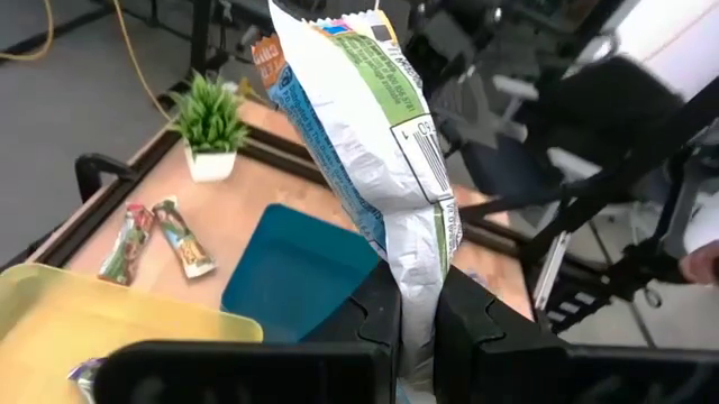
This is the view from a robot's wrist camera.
- Answer this for the image: pixel 362,326 closer to the camera than pixel 167,39? Return a boolean.
- true
- depth of pixel 98,162
- 0.51 metres
- Between pixel 296,326 and pixel 479,149, which is nearer the lens?
- pixel 296,326
- Which one's nearer, pixel 42,145 or pixel 255,84?
- pixel 42,145
- distance pixel 362,326 and pixel 255,84
- 2.65 metres
